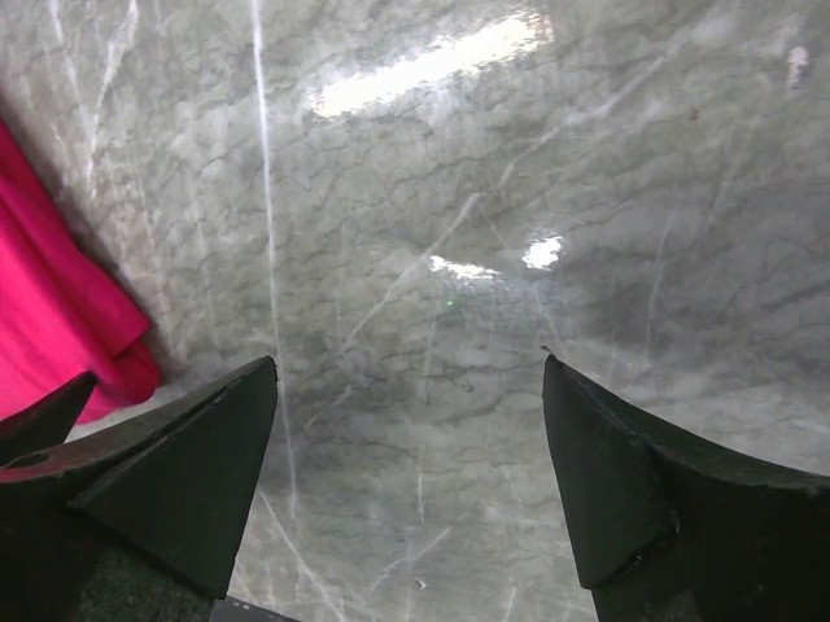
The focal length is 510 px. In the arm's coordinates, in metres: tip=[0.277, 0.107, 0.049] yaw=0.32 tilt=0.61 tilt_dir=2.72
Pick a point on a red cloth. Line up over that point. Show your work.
Red cloth: at (70, 323)
Where the gripper would land: (462, 316)
Error right in the picture ≈ -0.194 m
Error up in the picture ≈ -0.035 m
Picture right, in the arm's axes = (cos(yaw), sin(yaw)) = (cos(0.32), sin(0.32)) = (0.949, 0.315)
Picture up, in the arm's axes = (-sin(yaw), cos(yaw)) = (-0.315, 0.949)
Move = error right · picture right + error up · picture up = -0.194 · (0.949, 0.315) + (-0.035) · (-0.315, 0.949) = (-0.173, -0.094) m
Target = tip + move = (0.277, 0.107) + (-0.173, -0.094) = (0.104, 0.013) m
Distance to move = √((-0.173)² + (-0.094)²) = 0.197 m
Lined up already (within 0.02 m)? 0.197 ≥ 0.02, so no
